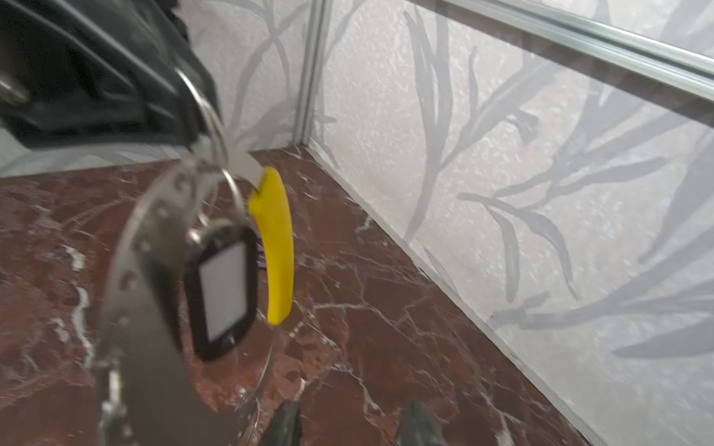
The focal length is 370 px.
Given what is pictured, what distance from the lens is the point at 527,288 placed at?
0.552 metres

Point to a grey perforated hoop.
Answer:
(148,328)

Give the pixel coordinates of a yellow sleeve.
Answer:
[277,243]

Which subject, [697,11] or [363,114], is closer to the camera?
[697,11]

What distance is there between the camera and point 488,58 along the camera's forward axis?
1.738 ft

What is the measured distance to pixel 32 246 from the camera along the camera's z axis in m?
0.489

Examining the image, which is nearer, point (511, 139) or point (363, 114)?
point (511, 139)

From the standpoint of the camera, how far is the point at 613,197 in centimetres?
44.6

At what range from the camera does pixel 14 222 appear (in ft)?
1.674

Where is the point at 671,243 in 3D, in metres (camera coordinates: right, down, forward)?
(0.339, 0.020, 0.413)

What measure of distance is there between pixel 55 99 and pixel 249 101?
758 mm

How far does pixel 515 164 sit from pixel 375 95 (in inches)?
12.19

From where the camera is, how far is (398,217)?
73.6cm

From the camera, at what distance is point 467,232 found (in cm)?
61.5

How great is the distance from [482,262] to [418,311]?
0.129m

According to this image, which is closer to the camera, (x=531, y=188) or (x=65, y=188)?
(x=531, y=188)

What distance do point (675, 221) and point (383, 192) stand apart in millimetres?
455

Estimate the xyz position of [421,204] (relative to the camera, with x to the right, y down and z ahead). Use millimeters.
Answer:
(116, -33, 682)

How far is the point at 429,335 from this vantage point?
1.780 feet
